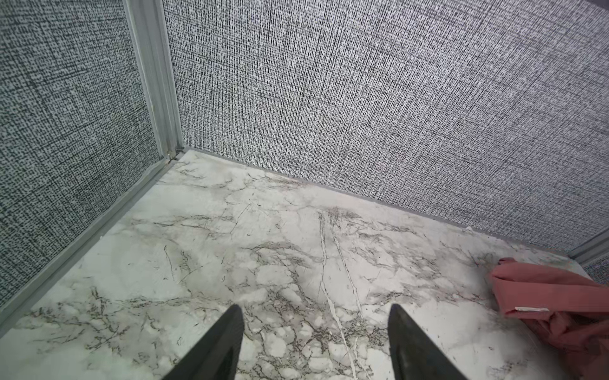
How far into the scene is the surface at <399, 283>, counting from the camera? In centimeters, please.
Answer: It's roughly 40.6 cm from the lens.
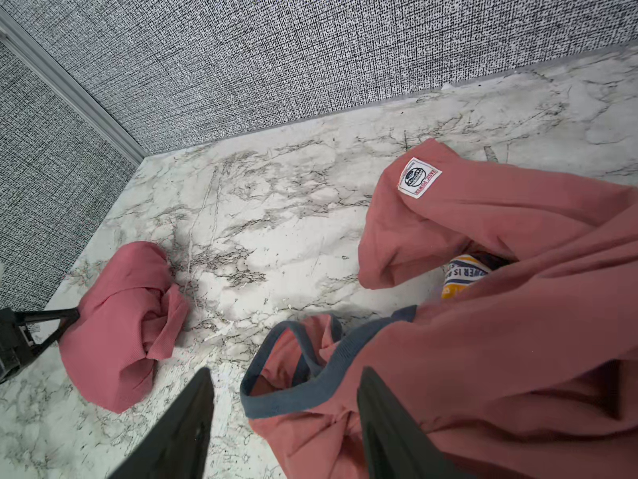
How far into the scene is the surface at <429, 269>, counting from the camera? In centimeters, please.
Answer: It's roughly 29.5 cm from the lens.
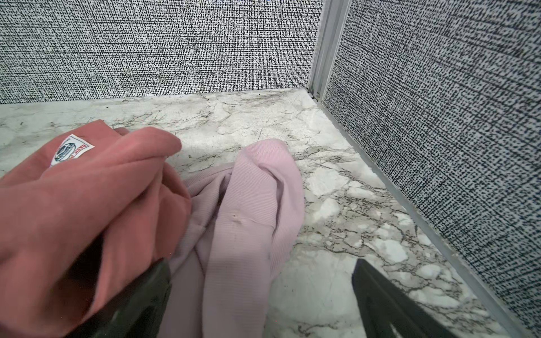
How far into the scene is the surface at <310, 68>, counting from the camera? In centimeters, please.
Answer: It's roughly 44.7 cm from the lens.
